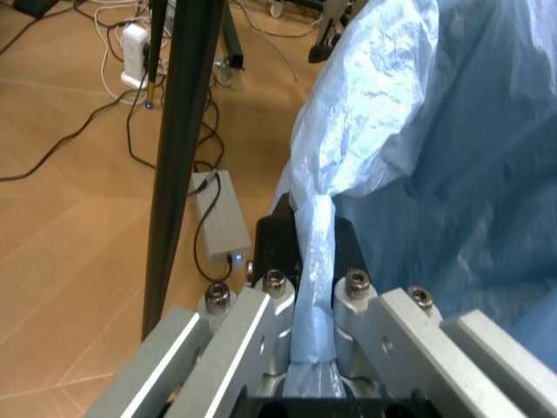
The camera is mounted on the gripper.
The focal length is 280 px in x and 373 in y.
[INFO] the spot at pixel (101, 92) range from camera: 103.6 cm
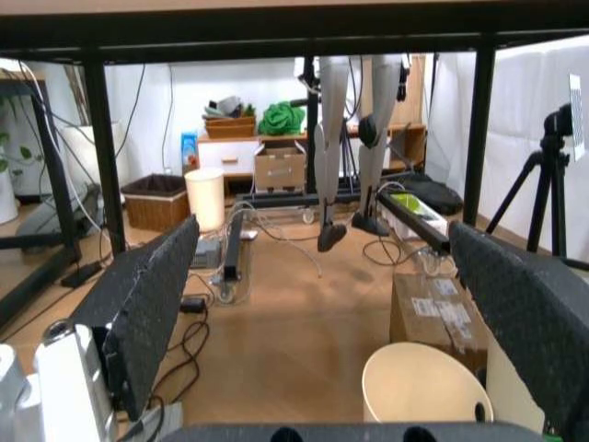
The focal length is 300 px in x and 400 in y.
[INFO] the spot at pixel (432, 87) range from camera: 229.5 cm
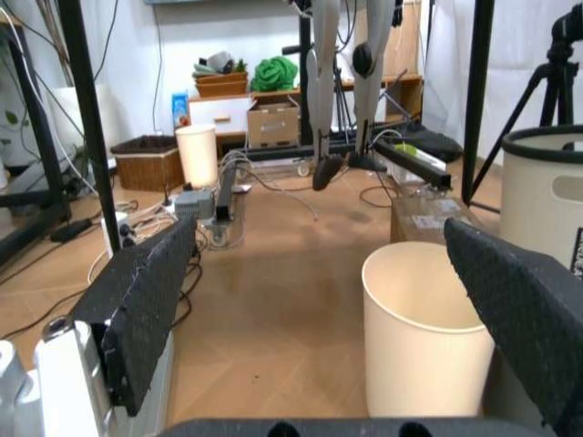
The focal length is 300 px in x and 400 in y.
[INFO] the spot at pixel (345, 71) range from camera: 252.0 cm
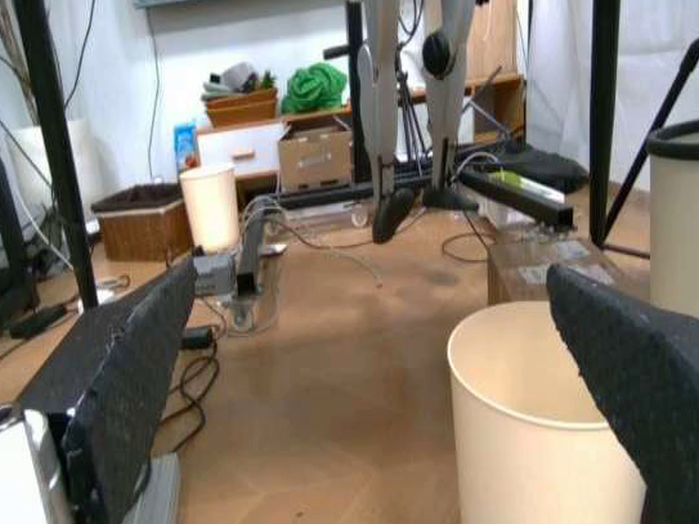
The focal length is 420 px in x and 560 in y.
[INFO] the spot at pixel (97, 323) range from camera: 8.2 cm
